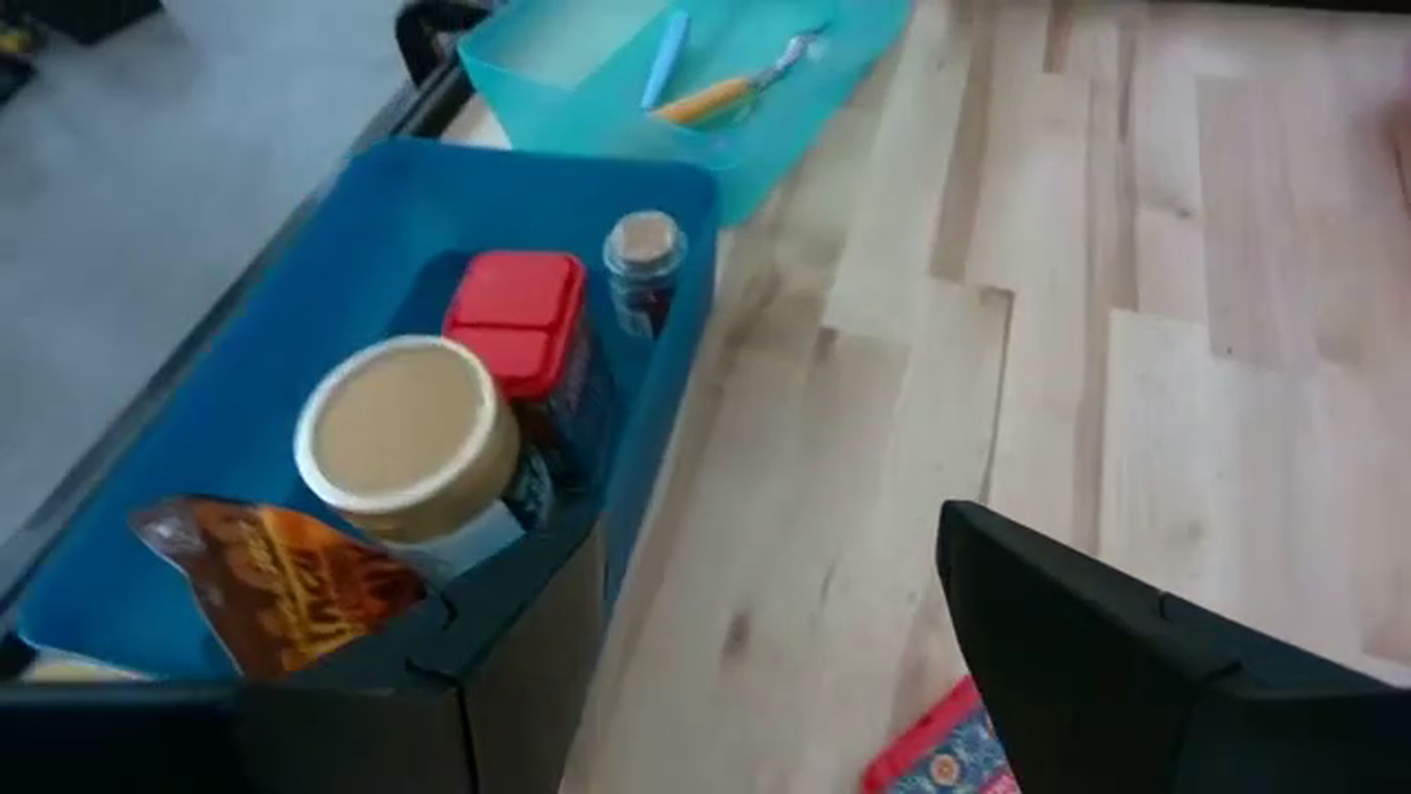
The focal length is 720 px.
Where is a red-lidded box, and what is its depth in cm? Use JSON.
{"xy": [516, 316], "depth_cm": 26.1}
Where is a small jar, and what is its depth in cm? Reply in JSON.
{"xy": [644, 250], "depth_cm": 30.7}
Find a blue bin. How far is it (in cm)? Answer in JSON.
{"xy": [433, 201], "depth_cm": 37.5}
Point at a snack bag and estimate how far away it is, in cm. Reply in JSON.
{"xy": [300, 587], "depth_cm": 21.3}
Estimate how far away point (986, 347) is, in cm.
33.7
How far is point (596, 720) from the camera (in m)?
0.263
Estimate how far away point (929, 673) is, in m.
0.261
